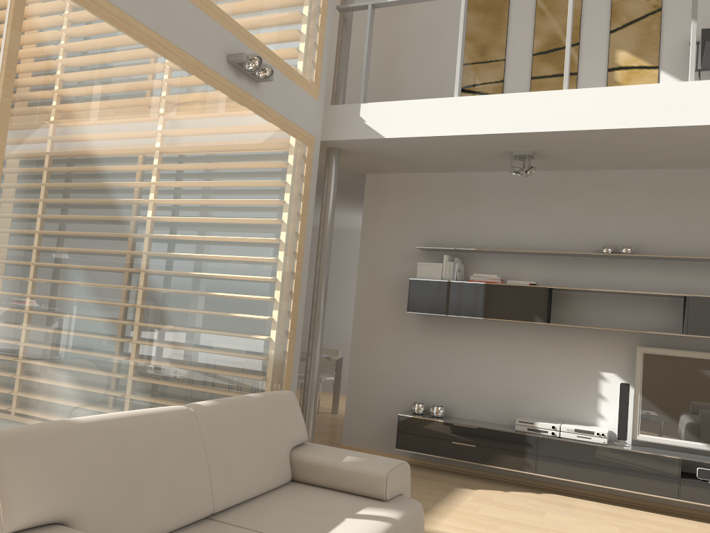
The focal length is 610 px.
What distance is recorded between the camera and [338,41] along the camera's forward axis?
5.39 meters

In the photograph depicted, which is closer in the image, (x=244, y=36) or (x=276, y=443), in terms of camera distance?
(x=276, y=443)

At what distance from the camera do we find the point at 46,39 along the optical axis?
107 inches

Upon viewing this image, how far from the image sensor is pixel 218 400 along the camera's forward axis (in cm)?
273

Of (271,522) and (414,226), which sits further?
(414,226)

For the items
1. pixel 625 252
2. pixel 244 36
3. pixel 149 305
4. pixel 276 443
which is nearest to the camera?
pixel 276 443

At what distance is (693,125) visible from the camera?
400 centimetres

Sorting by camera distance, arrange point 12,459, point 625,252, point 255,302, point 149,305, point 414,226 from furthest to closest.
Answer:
point 414,226
point 625,252
point 255,302
point 149,305
point 12,459

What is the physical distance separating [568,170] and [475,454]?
2.55 meters

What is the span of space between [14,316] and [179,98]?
154cm

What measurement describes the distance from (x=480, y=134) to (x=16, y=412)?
347cm

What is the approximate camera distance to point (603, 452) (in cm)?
472

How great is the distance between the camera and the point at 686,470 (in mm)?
4745

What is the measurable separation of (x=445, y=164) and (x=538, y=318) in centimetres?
158

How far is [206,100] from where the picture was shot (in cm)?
376

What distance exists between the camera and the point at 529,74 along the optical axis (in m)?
5.59

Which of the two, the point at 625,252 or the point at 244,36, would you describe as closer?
the point at 244,36

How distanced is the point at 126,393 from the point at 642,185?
168 inches

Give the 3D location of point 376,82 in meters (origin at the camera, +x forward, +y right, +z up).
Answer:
(6.21, 0.21, 1.86)

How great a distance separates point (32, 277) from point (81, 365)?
0.51 meters

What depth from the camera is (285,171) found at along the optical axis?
15.2ft

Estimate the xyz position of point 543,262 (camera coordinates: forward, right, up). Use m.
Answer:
(5.35, 1.64, 0.03)

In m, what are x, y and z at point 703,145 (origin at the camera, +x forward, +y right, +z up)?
(4.37, 2.48, 0.86)
